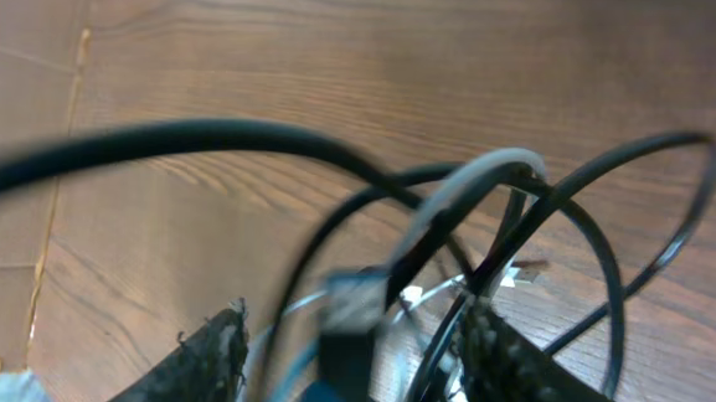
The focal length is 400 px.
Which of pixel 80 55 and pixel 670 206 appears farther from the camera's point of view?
pixel 80 55

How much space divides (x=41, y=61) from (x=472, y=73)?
30.37 inches

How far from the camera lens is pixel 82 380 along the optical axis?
2.048 feet

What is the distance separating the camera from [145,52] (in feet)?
1.958

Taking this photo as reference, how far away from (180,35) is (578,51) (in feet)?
1.632

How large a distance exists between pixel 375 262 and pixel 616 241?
16.9 centimetres

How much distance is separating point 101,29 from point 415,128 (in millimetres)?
682

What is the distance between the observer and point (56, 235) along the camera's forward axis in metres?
0.735

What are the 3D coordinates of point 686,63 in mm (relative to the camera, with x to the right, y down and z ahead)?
(186, -78, 233)

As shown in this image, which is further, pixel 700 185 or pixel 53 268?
pixel 53 268

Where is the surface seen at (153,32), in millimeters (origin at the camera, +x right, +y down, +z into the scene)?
(-308, -253, 590)

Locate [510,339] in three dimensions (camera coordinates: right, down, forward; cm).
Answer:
(2.8, 2.5, 7.5)

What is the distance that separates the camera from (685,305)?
22.4 centimetres

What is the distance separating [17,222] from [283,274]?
0.643m

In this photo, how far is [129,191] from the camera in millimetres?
587

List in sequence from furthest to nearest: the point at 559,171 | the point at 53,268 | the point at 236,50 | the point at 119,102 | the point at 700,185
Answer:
1. the point at 53,268
2. the point at 119,102
3. the point at 236,50
4. the point at 559,171
5. the point at 700,185

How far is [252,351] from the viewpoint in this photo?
41.0 centimetres

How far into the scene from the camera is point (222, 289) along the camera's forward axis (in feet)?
1.460

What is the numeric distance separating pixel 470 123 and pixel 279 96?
21.0cm

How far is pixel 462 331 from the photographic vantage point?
0.086 m

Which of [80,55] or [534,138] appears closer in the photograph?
[534,138]

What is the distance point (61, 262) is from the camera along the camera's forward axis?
709 mm

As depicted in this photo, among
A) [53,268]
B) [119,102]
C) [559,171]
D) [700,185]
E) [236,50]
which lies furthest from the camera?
[53,268]
